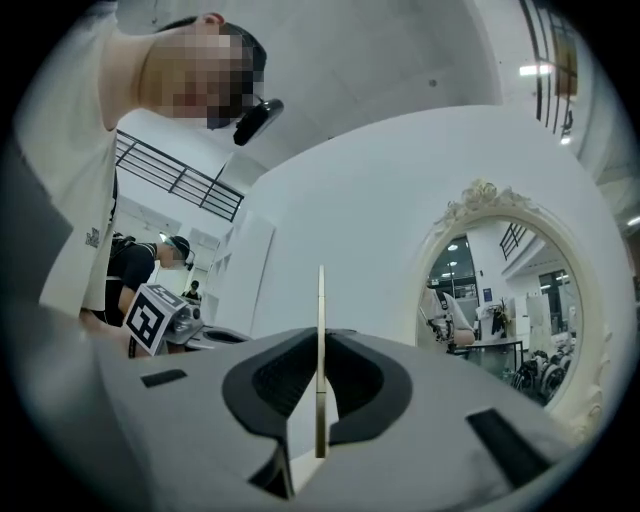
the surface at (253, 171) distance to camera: 4.03 m
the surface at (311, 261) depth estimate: 0.74 m
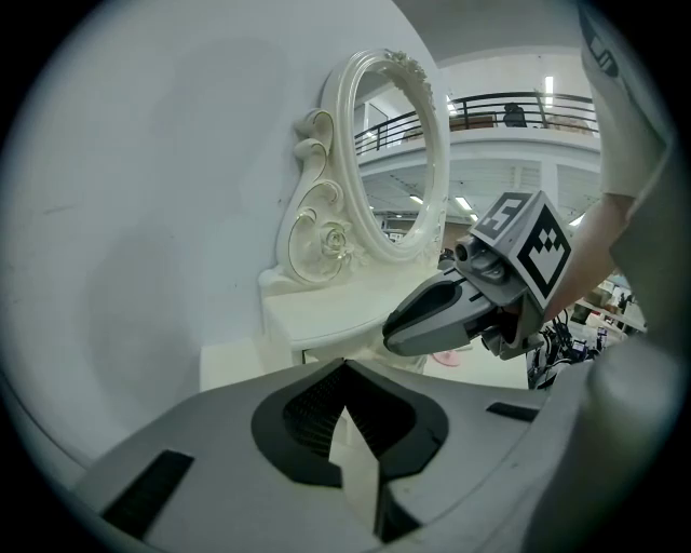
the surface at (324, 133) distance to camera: 0.23 m
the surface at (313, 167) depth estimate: 0.25 m
